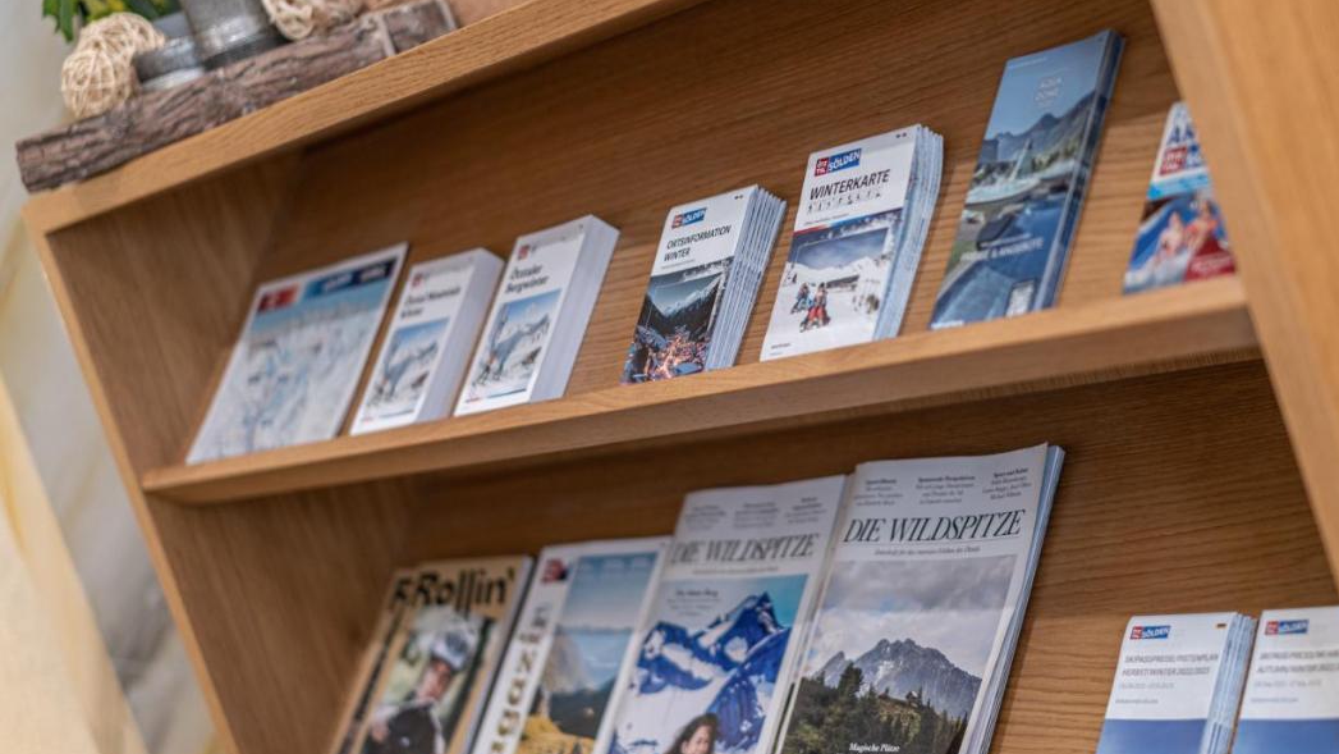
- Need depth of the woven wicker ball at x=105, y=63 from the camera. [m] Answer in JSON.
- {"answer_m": 2.34}
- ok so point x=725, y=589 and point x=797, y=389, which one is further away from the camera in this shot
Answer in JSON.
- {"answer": "point x=725, y=589"}
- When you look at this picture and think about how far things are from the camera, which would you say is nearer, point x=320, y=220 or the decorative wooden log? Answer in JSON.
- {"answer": "decorative wooden log"}
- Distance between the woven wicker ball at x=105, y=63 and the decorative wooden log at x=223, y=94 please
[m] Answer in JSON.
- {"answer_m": 0.16}
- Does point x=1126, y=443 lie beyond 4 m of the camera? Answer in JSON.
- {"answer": false}
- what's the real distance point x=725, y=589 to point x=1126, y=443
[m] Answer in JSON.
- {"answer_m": 0.42}
